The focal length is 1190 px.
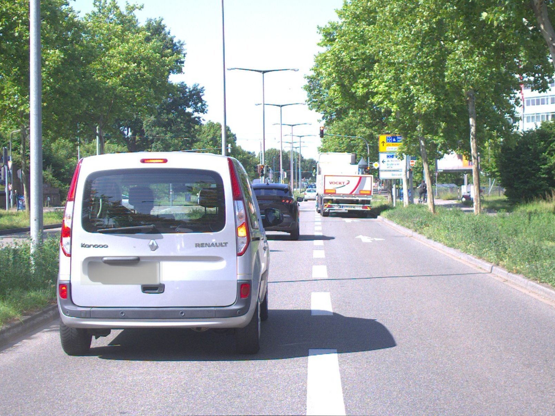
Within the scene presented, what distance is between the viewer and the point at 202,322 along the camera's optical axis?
9300mm

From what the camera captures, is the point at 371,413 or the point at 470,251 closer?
the point at 371,413

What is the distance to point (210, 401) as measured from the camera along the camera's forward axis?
8.37m

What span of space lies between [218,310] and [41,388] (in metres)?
1.48

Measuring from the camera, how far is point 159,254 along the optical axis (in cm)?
936

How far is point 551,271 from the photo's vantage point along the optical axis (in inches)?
671

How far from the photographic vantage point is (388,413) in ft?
26.0

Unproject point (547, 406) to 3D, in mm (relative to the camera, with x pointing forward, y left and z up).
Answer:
(8153, -1851, -1349)

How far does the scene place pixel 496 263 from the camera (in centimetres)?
2161

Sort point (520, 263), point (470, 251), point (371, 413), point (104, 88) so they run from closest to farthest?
point (371, 413) → point (520, 263) → point (470, 251) → point (104, 88)

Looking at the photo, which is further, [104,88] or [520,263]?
[104,88]

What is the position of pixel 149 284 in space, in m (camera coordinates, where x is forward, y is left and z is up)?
(9.28, 1.00, -0.59)

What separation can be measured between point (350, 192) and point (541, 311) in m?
46.2

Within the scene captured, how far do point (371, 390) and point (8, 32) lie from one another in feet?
107

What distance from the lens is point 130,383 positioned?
9043 mm

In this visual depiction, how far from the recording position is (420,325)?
1284cm

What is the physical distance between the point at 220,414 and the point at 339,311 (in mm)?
6490

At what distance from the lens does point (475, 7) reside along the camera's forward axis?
26104 mm

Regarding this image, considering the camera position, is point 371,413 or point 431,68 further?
point 431,68

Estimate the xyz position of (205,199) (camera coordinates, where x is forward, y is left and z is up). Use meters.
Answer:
(11.10, 0.67, 0.08)

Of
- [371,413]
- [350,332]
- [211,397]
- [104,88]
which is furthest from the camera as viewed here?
[104,88]

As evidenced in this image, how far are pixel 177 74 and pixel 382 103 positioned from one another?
15.1 m

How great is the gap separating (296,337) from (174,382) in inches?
115
